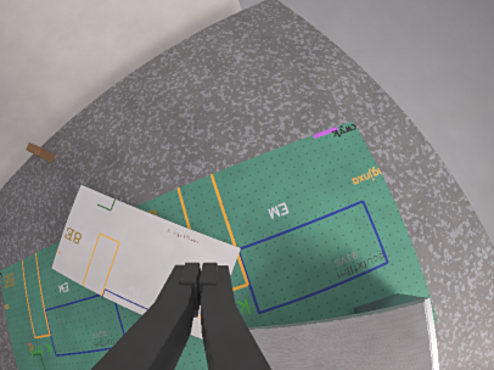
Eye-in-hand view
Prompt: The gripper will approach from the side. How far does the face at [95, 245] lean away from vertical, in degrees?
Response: 74

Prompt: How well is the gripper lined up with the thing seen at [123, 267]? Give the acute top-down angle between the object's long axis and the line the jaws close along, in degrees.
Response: 21

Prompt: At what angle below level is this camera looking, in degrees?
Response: 69

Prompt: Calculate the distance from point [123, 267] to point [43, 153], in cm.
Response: 27

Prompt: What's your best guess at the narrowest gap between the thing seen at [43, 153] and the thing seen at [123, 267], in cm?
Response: 17

